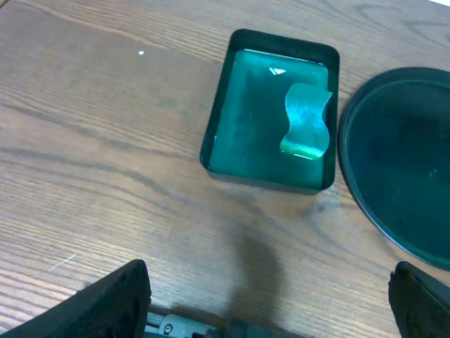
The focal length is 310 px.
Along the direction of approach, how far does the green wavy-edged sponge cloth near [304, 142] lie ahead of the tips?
~348mm
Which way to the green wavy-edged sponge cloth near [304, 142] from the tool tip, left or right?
right
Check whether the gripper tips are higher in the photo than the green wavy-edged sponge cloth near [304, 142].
no
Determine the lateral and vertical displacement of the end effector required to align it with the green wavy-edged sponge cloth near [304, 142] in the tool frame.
right 49mm, down 89mm
